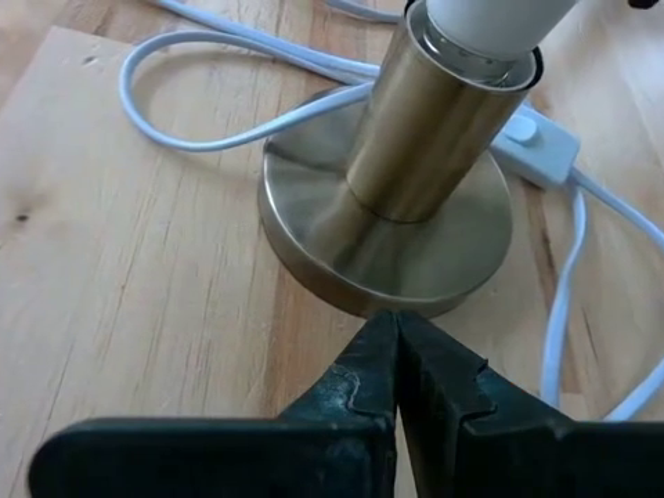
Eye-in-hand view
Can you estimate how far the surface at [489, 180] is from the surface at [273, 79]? 10.6cm
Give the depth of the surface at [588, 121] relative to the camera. 25.1cm
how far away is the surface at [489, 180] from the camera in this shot 17.8cm
